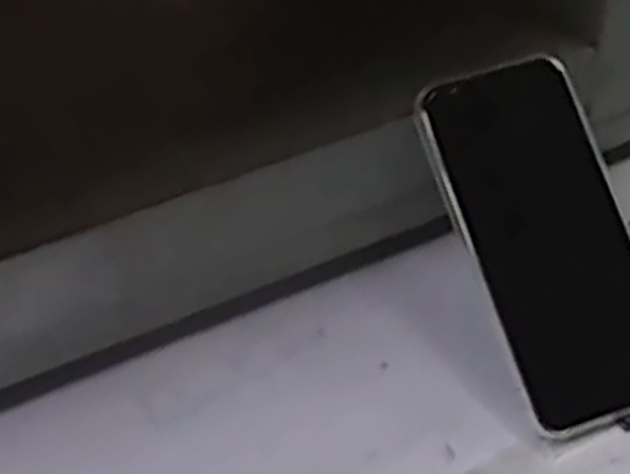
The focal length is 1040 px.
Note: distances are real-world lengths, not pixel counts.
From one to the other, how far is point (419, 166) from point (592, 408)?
13.0cm

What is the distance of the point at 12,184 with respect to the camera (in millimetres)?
452

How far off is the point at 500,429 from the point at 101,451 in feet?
0.564

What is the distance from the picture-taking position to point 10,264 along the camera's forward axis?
0.428 metres

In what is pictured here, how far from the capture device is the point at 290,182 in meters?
0.458

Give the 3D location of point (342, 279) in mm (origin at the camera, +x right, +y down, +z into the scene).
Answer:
(14, 21, 528)

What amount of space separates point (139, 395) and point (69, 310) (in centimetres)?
5.7

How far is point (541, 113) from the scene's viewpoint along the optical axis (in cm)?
46.8

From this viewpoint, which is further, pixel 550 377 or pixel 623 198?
pixel 623 198

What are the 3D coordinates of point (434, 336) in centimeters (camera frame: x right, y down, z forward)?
(5.6, 4.7, 49.0)

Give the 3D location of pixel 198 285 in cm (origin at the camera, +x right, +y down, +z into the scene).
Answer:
(-5.1, 2.1, 46.1)

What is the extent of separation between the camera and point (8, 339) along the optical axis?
17.75 inches

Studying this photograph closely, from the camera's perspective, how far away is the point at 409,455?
1.474 ft

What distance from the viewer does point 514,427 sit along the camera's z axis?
1.480 ft

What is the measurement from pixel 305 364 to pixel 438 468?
8.3 cm

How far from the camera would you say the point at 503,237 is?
0.454 metres

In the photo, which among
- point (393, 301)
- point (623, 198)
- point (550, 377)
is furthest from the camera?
point (623, 198)

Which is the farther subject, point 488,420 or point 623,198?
point 623,198

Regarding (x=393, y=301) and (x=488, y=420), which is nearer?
(x=488, y=420)

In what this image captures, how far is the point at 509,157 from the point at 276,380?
14.7 centimetres

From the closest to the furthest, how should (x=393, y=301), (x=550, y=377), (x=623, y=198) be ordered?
(x=550, y=377), (x=393, y=301), (x=623, y=198)

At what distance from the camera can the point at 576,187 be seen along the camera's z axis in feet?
1.528

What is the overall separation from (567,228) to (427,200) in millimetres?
64
